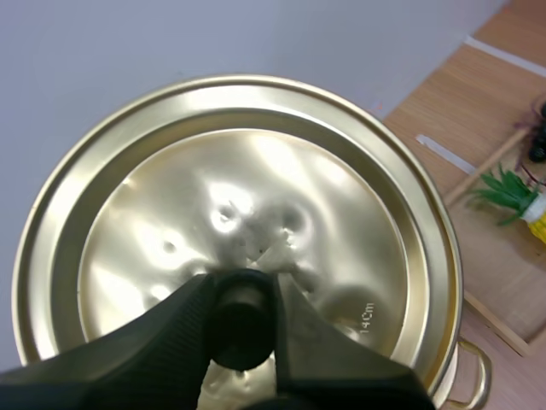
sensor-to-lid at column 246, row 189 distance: 14.2 cm
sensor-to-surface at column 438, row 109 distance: 46.2 cm
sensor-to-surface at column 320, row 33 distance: 30.9 cm
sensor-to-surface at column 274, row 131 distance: 14.1 cm
